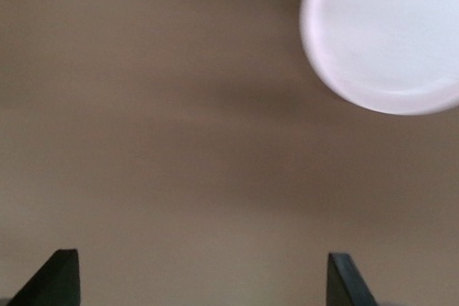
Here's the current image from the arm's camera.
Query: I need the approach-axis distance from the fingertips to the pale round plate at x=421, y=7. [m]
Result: 0.224
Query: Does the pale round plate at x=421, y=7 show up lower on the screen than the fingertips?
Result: no
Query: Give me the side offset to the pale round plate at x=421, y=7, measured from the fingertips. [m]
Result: 0.178 right
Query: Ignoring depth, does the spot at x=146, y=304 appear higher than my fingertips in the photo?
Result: no
